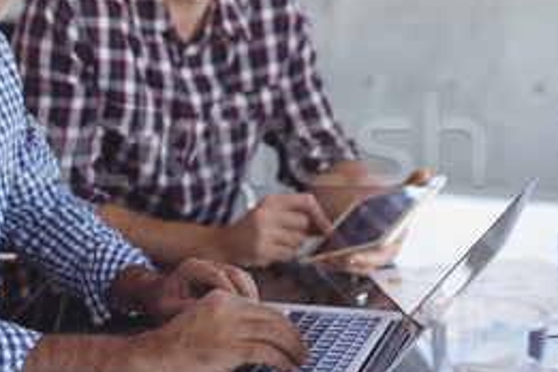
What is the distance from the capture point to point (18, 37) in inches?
76.8

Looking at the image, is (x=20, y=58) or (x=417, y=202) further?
(x=20, y=58)

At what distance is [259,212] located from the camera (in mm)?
1626

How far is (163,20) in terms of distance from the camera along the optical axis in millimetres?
2013

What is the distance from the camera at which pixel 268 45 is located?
215 centimetres

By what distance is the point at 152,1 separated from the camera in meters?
2.01

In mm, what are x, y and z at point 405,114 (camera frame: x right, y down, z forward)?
(509, -292, 4399)

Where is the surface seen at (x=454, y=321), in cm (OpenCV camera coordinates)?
(13, 10, 84)

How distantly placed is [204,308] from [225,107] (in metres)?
1.06

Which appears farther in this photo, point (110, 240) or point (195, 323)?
point (110, 240)

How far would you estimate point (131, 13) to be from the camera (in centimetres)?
200

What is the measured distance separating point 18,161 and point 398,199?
579 mm

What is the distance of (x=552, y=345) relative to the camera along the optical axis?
1.23 m

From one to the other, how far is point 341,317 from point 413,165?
3.35 metres

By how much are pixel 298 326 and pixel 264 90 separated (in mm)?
962

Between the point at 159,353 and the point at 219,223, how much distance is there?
3.54ft

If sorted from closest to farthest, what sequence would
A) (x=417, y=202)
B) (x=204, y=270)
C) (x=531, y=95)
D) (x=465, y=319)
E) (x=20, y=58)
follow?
(x=465, y=319), (x=204, y=270), (x=417, y=202), (x=20, y=58), (x=531, y=95)

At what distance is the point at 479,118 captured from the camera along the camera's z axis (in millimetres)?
4326

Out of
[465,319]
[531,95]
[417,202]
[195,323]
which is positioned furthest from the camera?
[531,95]

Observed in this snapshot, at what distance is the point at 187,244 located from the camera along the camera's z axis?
1749 millimetres

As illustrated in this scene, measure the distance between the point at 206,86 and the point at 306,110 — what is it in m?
0.24

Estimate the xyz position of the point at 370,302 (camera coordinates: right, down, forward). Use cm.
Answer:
(12, 15, 141)

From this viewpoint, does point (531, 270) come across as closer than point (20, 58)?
Yes
